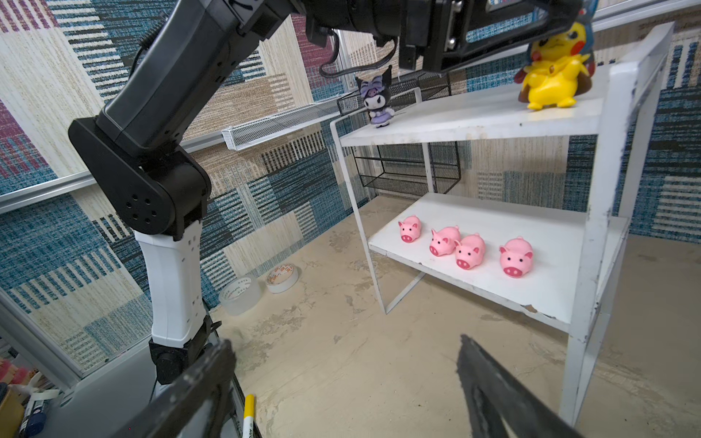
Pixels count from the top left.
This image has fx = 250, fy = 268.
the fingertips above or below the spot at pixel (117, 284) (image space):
below
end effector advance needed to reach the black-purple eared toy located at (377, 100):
29 centimetres
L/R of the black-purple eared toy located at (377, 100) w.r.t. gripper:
right
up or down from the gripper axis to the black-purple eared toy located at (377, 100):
up
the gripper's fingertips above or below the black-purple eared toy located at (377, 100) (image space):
below
